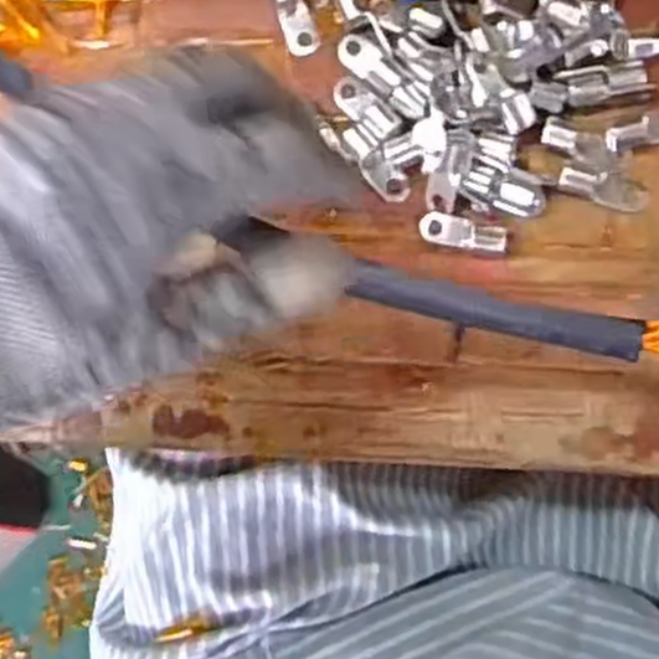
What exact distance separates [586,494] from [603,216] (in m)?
0.22

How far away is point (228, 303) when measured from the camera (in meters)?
0.26

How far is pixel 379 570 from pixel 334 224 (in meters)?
0.18

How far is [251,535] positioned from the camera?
0.47 m

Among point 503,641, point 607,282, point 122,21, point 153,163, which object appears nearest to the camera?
point 153,163

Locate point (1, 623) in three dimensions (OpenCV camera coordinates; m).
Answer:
(-0.369, 0.331, 1.117)

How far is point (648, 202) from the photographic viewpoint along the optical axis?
13.78 inches

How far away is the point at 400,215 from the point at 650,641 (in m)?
0.25

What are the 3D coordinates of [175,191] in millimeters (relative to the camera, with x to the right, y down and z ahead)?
(-37, -33, 240)

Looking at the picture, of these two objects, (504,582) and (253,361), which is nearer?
(253,361)

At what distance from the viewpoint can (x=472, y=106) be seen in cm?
35.4

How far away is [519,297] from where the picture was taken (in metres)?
0.35

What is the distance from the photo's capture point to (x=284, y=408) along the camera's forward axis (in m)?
0.37

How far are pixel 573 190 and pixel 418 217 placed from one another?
2.23 inches

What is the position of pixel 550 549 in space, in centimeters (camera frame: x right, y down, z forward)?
(11.9, 11.9, 53.0)

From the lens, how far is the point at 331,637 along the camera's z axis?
0.46 metres

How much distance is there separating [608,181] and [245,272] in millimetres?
156

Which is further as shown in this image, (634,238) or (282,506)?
(282,506)

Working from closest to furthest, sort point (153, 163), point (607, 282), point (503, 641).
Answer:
point (153, 163), point (607, 282), point (503, 641)

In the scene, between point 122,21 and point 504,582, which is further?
point 504,582

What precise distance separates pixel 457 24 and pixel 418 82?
0.03m

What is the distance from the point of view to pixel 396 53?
36.4 centimetres

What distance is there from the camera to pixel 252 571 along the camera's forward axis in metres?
0.47
